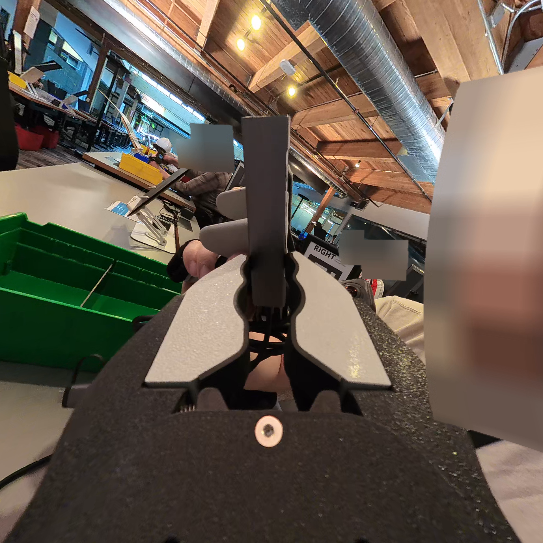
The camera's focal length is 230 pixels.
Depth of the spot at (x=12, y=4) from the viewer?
Around 425.0 cm.
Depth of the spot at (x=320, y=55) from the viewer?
Around 348.7 cm.
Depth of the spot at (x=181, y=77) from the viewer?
Around 491.1 cm.
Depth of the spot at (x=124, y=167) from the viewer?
Around 164.3 cm.
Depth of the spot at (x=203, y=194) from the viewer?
Around 215.9 cm.
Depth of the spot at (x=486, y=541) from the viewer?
Around 3.7 cm.
